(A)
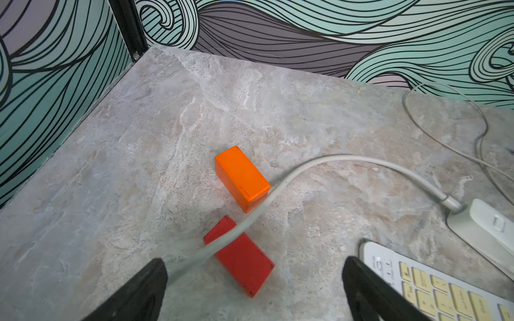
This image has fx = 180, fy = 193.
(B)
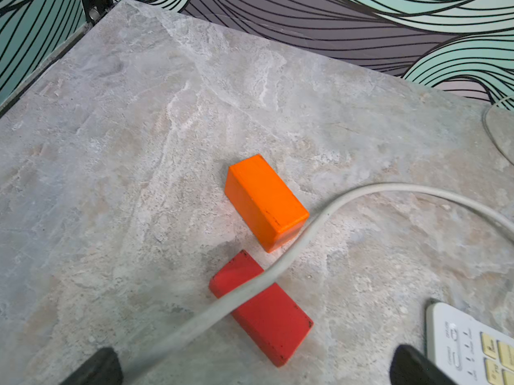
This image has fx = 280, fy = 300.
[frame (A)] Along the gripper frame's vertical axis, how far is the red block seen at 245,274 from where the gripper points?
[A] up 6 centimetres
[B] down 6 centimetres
[B]
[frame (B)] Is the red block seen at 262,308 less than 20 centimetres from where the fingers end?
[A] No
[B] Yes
[B]
